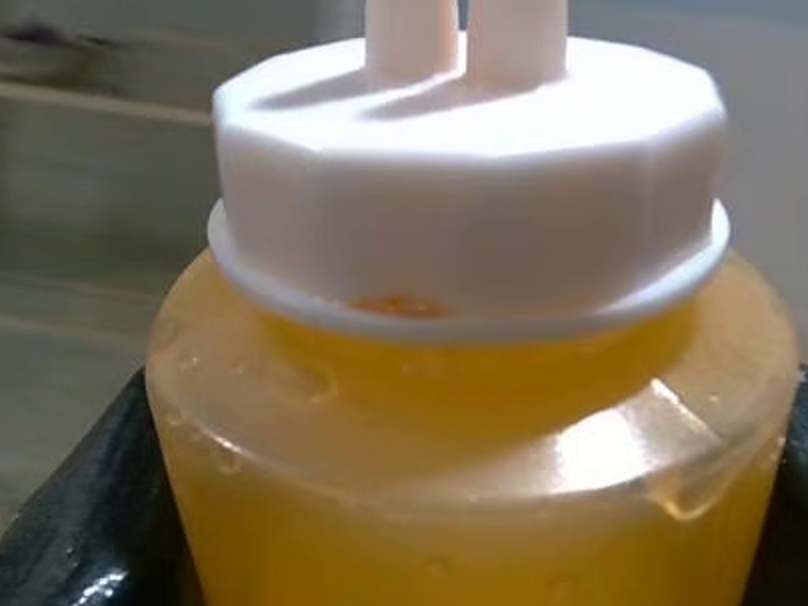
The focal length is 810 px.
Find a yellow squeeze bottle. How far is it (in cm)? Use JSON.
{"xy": [565, 365], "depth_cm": 5.9}
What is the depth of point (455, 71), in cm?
6.5
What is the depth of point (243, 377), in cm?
6.1
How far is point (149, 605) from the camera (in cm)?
5.9
